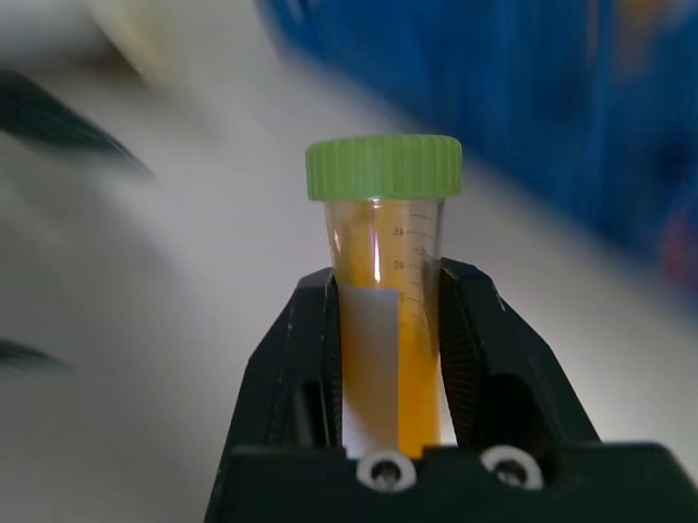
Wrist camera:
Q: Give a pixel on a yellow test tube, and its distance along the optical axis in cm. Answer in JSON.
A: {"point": [384, 283], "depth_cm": 9}
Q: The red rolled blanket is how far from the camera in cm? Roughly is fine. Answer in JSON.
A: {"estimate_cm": null}
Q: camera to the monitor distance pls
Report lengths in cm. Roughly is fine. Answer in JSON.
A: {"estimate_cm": null}
